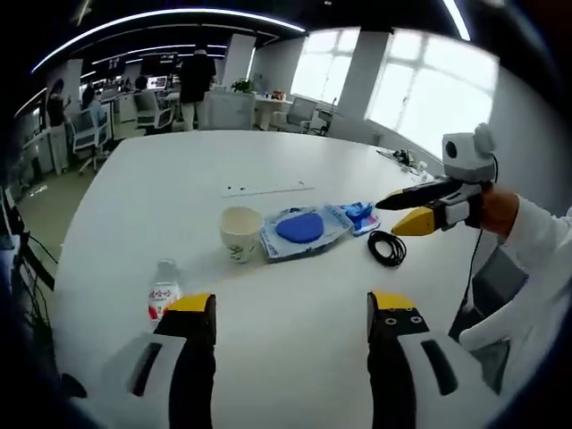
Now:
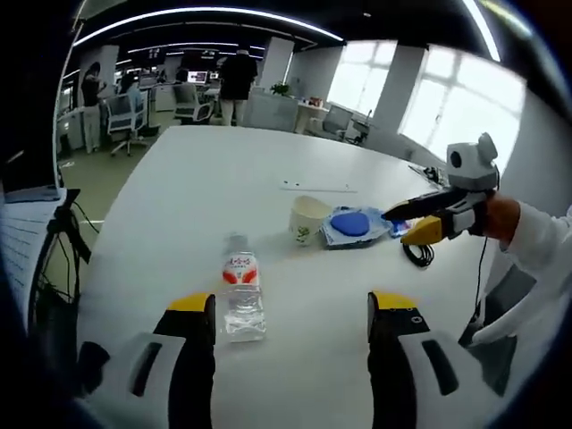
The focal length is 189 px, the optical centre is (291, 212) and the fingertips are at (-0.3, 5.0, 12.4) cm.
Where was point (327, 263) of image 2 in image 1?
[272, 278]
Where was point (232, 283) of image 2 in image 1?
[154, 319]
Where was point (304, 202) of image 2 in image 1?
[235, 214]
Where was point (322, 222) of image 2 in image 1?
[258, 234]
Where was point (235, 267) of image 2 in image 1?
[156, 300]
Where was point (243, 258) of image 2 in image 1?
[164, 290]
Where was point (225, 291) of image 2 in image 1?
[150, 326]
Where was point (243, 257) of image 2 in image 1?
[164, 289]
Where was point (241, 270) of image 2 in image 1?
[161, 304]
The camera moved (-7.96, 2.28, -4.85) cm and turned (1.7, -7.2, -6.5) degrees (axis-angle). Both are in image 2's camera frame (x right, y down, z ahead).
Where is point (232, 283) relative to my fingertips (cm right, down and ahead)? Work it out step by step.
Match in image 1: (154, 319)
Lens distortion: too large to triangulate
Depth by eye ≈ 21.5 cm
Right of the camera ≈ -7.3 cm
Down from the camera ≈ 8.8 cm
Offset = (right, down, depth) − fingertips = (-7.3, 8.8, 21.5) − (-0.3, 5.0, 12.4) = (-7.0, 3.8, 9.1) cm
Between the fingers? no
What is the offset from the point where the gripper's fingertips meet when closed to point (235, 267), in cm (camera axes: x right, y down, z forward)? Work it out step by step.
Match in image 1: (156, 300)
Lens distortion: too large to triangulate
Depth by eye ≈ 23.3 cm
Right of the camera ≈ -7.4 cm
Down from the camera ≈ 7.2 cm
Offset = (right, down, depth) − fingertips = (-7.4, 7.2, 23.3) − (-0.3, 5.0, 12.4) = (-7.1, 2.2, 10.9) cm
Between the fingers? no
